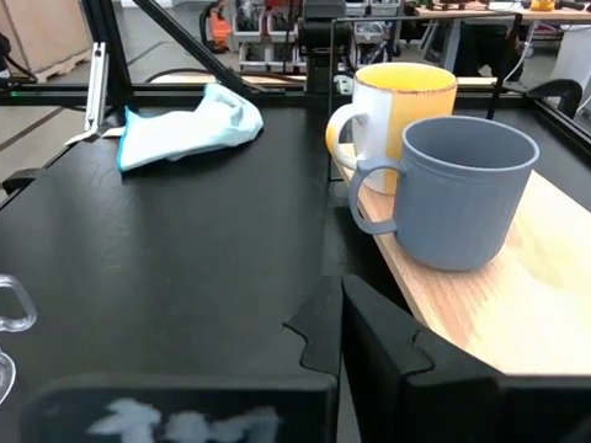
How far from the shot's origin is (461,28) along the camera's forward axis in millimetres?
2257

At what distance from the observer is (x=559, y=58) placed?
2743 millimetres

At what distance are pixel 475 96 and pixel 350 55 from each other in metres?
0.243

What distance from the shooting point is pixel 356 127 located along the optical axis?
13.85 inches

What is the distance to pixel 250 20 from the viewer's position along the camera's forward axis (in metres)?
2.164

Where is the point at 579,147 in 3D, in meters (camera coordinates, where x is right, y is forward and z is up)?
(0.415, 0.569, 0.109)

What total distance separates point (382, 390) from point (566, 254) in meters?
0.313

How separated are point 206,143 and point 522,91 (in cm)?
57.0

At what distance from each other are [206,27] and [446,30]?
2.093 metres

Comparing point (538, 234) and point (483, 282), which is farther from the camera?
point (538, 234)

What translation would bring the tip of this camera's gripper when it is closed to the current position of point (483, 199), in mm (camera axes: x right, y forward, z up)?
(107, 140, 32)

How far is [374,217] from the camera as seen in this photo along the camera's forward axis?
349mm

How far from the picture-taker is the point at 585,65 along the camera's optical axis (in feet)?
8.832

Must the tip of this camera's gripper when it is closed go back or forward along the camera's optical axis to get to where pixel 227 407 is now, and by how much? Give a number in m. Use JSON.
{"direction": "back", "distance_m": 0.075}

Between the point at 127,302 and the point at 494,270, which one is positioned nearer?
the point at 494,270

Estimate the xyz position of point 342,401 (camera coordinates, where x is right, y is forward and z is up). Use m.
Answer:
(0.031, 0.260, -0.119)

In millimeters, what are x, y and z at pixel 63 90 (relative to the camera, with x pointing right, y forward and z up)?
(-433, 736, 245)

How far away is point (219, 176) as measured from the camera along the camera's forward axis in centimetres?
51.0

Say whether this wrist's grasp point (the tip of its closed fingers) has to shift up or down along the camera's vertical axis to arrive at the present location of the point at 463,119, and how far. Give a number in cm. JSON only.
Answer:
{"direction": "up", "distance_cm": 9.6}

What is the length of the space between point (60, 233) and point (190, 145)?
19.8 centimetres

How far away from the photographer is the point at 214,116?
1.879 ft

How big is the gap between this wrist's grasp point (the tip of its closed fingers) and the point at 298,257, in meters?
0.273

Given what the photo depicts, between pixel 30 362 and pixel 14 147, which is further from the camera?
pixel 14 147

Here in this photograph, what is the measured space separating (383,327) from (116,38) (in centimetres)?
74.2

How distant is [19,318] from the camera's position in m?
0.321

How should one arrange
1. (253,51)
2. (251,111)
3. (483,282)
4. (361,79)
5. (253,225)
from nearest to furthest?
(483,282)
(361,79)
(253,225)
(251,111)
(253,51)

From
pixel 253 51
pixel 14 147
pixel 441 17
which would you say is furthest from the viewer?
pixel 14 147
